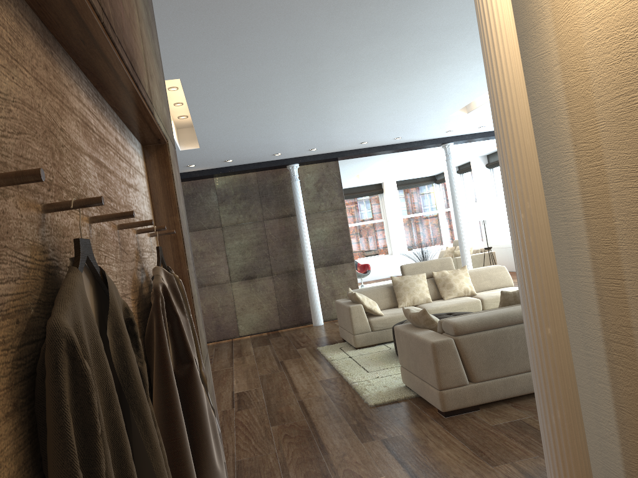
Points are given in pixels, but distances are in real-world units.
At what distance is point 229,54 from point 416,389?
3.13 metres

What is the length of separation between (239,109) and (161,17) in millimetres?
2466

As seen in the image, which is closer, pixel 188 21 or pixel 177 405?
pixel 177 405

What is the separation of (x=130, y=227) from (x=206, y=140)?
19.2ft

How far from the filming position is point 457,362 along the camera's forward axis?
4188mm

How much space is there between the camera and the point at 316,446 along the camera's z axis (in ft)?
13.2

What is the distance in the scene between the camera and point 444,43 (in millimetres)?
4784

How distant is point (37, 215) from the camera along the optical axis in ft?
2.87

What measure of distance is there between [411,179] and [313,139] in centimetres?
1005

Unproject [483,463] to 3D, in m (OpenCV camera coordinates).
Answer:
(0.99, 1.35, 3.31)

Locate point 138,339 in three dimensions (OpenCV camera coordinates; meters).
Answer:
(-0.36, 0.20, 1.12)

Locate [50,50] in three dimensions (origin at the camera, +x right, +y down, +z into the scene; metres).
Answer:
(-0.54, -0.38, 1.11)

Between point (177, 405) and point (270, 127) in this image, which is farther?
point (270, 127)

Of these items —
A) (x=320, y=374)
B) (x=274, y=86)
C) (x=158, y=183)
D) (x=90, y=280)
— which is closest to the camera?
(x=90, y=280)

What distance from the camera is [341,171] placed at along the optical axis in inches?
505

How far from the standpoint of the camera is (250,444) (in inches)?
169

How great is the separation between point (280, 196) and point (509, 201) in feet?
25.5

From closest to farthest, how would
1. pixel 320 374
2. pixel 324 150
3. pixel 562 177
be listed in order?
pixel 562 177 < pixel 320 374 < pixel 324 150

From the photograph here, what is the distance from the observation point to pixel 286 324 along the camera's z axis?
32.8ft

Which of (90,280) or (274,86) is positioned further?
(274,86)

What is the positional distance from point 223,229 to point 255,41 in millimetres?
6101

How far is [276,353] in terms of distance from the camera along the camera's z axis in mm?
7843

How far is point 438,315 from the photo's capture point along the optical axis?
666 centimetres
